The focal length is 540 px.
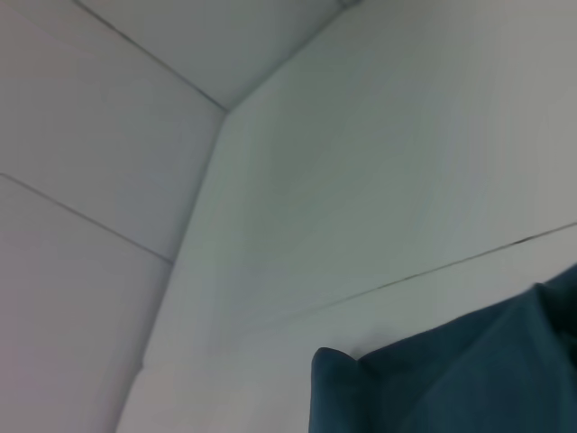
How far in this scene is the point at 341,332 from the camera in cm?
53.0

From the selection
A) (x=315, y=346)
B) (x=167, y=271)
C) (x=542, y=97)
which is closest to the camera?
(x=542, y=97)

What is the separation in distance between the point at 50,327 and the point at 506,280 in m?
0.719

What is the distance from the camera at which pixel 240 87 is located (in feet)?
3.713

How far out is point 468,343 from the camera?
0.407 metres

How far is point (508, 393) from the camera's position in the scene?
36.3 centimetres

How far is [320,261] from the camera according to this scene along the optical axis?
24.42 inches

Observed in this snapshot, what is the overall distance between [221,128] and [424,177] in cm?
70.7

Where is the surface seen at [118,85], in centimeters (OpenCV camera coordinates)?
(-33.8, -25.7, 105.9)

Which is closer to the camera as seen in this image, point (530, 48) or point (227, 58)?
point (530, 48)

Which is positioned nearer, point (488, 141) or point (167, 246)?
point (488, 141)

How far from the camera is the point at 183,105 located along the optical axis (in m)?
1.133

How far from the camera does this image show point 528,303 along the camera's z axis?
0.377 metres

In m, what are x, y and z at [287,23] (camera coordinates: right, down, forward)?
(-0.013, -0.347, 0.979)

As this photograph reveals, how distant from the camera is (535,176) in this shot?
43.2cm

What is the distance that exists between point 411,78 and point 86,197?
1.983ft

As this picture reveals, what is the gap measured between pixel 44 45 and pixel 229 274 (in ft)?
1.844

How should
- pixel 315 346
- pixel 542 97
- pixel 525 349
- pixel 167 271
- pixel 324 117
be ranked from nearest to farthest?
pixel 525 349 → pixel 542 97 → pixel 315 346 → pixel 324 117 → pixel 167 271

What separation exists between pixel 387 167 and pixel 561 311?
0.283m

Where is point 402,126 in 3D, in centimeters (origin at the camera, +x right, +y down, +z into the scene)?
(12.3, -10.4, 62.1)

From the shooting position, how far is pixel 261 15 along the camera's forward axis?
0.977 meters

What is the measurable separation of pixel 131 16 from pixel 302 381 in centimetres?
79.9

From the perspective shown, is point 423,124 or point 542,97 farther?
point 423,124
